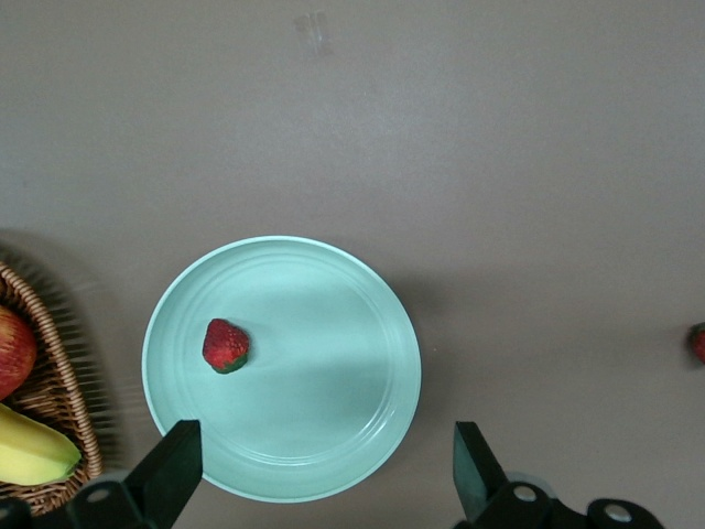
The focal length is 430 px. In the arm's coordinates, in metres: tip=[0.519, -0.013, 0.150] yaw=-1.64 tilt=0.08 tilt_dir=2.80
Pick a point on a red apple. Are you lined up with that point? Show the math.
Red apple: at (18, 344)
Spot straight below the gripper: (346, 319)
Gap right in the image ≈ -0.217 m
Gap up in the image ≈ -0.002 m
Image right, in the arm's axes = (cos(yaw), sin(yaw)) = (cos(-1.64), sin(-1.64)) = (-0.069, -0.998)
Image up, in the arm's axes = (-sin(yaw), cos(yaw)) = (0.998, -0.069)
Move = gap right * image right + gap up * image up = -0.217 * (-0.069, -0.998) + (-0.002) * (0.998, -0.069) = (0.013, 0.217) m
New position = tip + move = (0.519, -0.013) + (0.013, 0.217) = (0.532, 0.204) m
Distance to move = sqrt(0.013^2 + 0.217^2) = 0.217 m
Lined up (within 0.02 m)? 0.217 >= 0.02, so no
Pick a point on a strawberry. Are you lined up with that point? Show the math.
Strawberry: at (226, 344)
Spot straight below the gripper: (346, 319)
Gap right in the image ≈ -0.082 m
Gap up in the image ≈ -0.009 m
Image right, in the arm's axes = (cos(yaw), sin(yaw)) = (cos(-1.64), sin(-1.64)) = (-0.069, -0.998)
Image up, in the arm's axes = (-sin(yaw), cos(yaw)) = (0.998, -0.069)
Move = gap right * image right + gap up * image up = -0.082 * (-0.069, -0.998) + (-0.009) * (0.998, -0.069) = (-0.003, 0.082) m
New position = tip + move = (0.519, -0.013) + (-0.003, 0.082) = (0.516, 0.069) m
Distance to move = sqrt((-0.003)^2 + 0.082^2) = 0.082 m
Lined up (within 0.02 m)? 0.082 >= 0.02, so no
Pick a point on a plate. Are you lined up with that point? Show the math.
Plate: at (316, 410)
Spot straight below the gripper: (346, 319)
Gap right in the image ≈ -0.024 m
Gap up in the image ≈ -0.071 m
Image right, in the arm's axes = (cos(yaw), sin(yaw)) = (cos(-1.64), sin(-1.64)) = (-0.069, -0.998)
Image up, in the arm's axes = (-sin(yaw), cos(yaw)) = (0.998, -0.069)
Move = gap right * image right + gap up * image up = -0.024 * (-0.069, -0.998) + (-0.071) * (0.998, -0.069) = (-0.069, 0.029) m
New position = tip + move = (0.519, -0.013) + (-0.069, 0.029) = (0.450, 0.016) m
Distance to move = sqrt((-0.069)^2 + 0.029^2) = 0.075 m
Lined up (within 0.02 m)? 0.075 >= 0.02, so no
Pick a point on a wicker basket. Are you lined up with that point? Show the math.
Wicker basket: at (50, 397)
Spot straight below the gripper: (346, 319)
Gap right in the image ≈ -0.229 m
Gap up in the image ≈ -0.056 m
Image right, in the arm's axes = (cos(yaw), sin(yaw)) = (cos(-1.64), sin(-1.64)) = (-0.069, -0.998)
Image up, in the arm's axes = (-sin(yaw), cos(yaw)) = (0.998, -0.069)
Move = gap right * image right + gap up * image up = -0.229 * (-0.069, -0.998) + (-0.056) * (0.998, -0.069) = (-0.040, 0.232) m
New position = tip + move = (0.519, -0.013) + (-0.040, 0.232) = (0.479, 0.219) m
Distance to move = sqrt((-0.040)^2 + 0.232^2) = 0.235 m
Lined up (within 0.02 m)? 0.235 >= 0.02, so no
